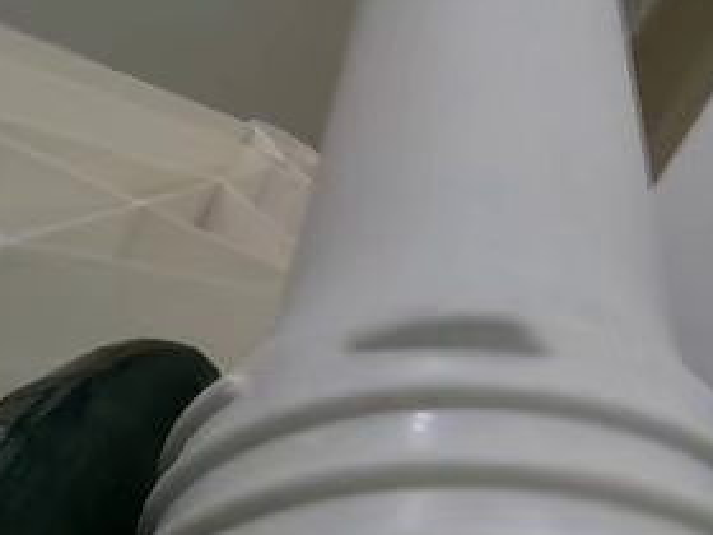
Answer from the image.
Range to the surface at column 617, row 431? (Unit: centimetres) around 6.2 centimeters
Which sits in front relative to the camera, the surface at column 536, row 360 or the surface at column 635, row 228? the surface at column 536, row 360
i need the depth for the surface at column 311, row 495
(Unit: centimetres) around 6.1 centimeters
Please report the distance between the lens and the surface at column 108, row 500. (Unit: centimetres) around 7.4 centimeters
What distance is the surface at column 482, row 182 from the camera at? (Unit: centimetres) around 8.5 centimeters
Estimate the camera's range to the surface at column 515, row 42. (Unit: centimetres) around 10.6 centimeters
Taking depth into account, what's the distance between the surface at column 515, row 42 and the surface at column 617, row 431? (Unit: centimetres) around 5.5 centimeters
